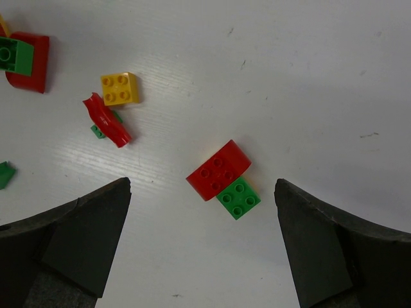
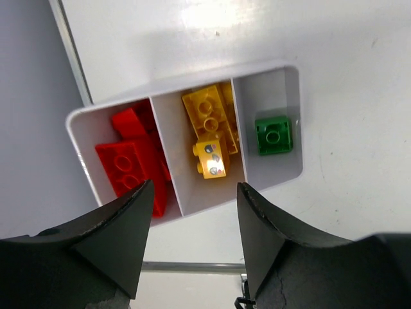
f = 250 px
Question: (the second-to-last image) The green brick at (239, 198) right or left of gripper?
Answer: right

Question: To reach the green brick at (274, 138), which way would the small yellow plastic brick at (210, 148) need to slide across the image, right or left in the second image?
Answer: right

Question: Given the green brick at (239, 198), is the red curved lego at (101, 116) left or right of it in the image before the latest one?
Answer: left

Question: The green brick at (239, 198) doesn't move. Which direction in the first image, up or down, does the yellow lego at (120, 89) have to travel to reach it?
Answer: down

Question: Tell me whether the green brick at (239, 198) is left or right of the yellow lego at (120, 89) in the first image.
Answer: right

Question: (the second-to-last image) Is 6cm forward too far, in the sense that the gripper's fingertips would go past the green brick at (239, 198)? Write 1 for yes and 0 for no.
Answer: 1

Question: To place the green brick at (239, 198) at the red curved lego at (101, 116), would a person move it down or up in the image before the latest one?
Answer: up

